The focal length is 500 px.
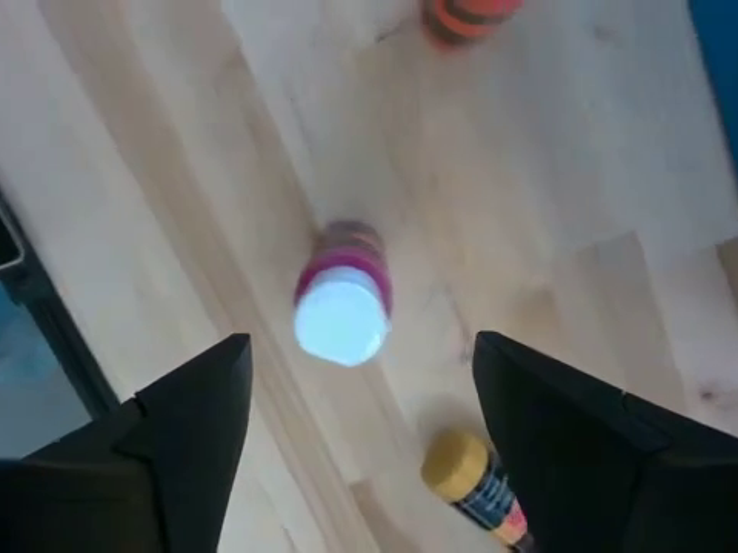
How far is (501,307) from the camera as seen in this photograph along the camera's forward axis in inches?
9.74

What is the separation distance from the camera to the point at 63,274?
0.244 metres

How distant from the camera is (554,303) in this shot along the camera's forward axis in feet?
0.810

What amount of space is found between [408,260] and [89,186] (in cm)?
15.9

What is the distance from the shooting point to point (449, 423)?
0.864ft

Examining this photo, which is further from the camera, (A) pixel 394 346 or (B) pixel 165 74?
(A) pixel 394 346

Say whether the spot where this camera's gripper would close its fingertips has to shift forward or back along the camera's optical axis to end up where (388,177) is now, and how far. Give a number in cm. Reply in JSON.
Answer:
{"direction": "forward", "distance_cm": 12.1}

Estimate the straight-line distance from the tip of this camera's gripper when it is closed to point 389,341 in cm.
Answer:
14.3

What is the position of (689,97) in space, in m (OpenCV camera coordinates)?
(0.136, -0.076, 0.222)

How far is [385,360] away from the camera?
25.5 centimetres

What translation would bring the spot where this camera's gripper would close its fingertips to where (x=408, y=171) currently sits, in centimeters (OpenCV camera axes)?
(1.6, -6.6, 12.1)

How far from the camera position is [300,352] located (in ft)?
0.832

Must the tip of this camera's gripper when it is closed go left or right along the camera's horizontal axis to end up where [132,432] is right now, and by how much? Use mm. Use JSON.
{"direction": "left", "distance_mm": 31}

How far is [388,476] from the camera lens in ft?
0.889

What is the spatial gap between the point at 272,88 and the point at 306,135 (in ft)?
0.084

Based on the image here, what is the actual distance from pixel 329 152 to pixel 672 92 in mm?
149

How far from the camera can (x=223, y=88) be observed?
0.221 metres

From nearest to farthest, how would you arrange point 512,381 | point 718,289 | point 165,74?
point 512,381
point 165,74
point 718,289

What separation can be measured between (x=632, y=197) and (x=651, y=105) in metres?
0.040

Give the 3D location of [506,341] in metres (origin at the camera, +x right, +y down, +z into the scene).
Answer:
(0.027, 0.013, 0.104)

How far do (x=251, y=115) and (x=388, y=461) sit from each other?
0.620 ft

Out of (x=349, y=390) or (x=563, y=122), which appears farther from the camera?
(x=349, y=390)

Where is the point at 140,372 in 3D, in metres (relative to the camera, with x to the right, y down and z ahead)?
(-0.122, 0.051, 0.257)

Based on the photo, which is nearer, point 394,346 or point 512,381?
point 512,381

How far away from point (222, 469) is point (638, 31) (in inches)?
9.21

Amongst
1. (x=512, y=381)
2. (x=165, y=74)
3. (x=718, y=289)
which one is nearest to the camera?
(x=512, y=381)

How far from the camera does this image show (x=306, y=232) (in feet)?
0.780
